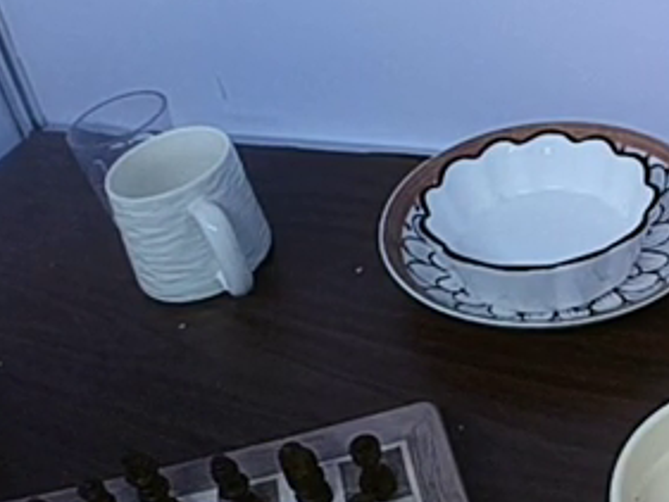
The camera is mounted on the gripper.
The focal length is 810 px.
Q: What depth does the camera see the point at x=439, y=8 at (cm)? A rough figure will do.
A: 57 cm
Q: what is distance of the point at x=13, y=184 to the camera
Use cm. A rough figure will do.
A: 78 cm
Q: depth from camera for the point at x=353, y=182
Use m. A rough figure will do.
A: 0.63 m
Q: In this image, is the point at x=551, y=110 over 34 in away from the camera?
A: no
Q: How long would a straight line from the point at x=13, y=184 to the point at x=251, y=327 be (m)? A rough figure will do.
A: 0.40 m
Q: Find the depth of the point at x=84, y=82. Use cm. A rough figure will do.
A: 83 cm
